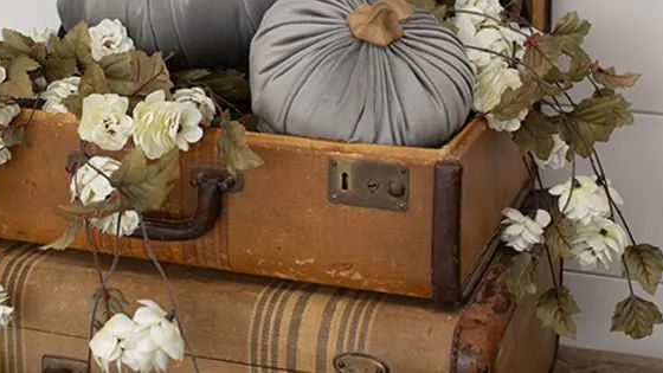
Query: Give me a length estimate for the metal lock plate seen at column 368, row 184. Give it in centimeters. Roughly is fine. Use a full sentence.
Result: In real life, the metal lock plate seen at column 368, row 184 is about 7 cm long.
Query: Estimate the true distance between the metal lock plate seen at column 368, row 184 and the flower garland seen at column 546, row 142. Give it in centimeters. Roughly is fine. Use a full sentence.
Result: The distance separating the metal lock plate seen at column 368, row 184 and the flower garland seen at column 546, row 142 is roughly 20 cm.
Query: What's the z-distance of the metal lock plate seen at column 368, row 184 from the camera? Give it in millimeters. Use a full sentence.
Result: From the lens, the metal lock plate seen at column 368, row 184 is about 1472 mm away.
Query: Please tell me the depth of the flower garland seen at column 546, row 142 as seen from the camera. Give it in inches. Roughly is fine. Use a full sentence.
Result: The flower garland seen at column 546, row 142 lies at roughly 62 in from the camera.
